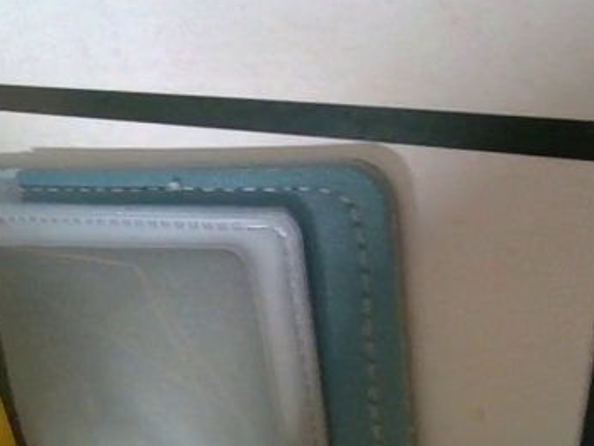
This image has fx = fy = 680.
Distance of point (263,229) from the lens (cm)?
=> 8.0
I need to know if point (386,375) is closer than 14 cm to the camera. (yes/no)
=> yes
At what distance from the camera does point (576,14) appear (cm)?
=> 6.3
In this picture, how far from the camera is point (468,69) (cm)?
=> 6.9
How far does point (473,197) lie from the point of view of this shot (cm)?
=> 7.3
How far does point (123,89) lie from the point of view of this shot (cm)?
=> 9.1
